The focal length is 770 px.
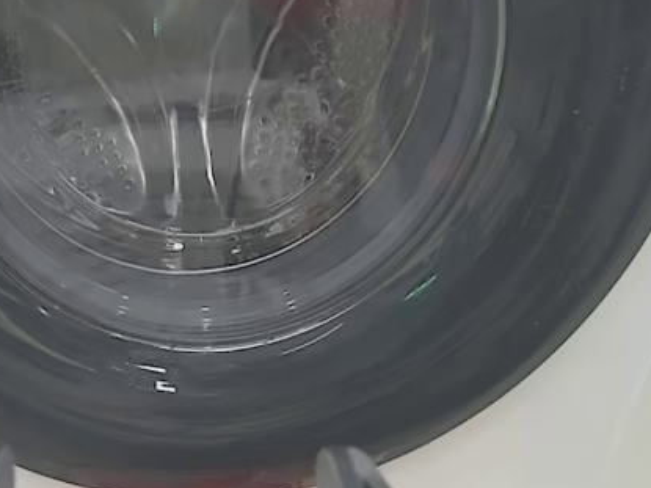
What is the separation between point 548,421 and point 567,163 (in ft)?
0.624

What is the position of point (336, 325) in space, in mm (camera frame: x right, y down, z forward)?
(7, 46, 442)

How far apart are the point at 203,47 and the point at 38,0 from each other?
86 millimetres

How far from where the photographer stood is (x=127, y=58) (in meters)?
0.413

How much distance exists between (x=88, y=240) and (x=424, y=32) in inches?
8.09

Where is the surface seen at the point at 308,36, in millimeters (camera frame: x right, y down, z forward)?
(-10, -105, 423)

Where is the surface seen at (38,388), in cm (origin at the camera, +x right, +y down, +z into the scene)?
(-15.6, 7.7, 39.9)

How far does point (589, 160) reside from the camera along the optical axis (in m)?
0.415

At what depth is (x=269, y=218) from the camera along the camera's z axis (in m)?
0.457

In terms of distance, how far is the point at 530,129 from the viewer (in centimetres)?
41.2

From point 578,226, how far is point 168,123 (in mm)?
221

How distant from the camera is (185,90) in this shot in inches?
16.78

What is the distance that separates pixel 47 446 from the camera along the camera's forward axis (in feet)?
1.332

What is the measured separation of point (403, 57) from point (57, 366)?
0.800 ft

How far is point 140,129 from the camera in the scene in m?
0.429

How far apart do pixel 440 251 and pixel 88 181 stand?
197 millimetres

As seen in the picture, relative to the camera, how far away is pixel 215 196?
45.0cm

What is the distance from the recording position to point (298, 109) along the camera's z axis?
1.442 ft
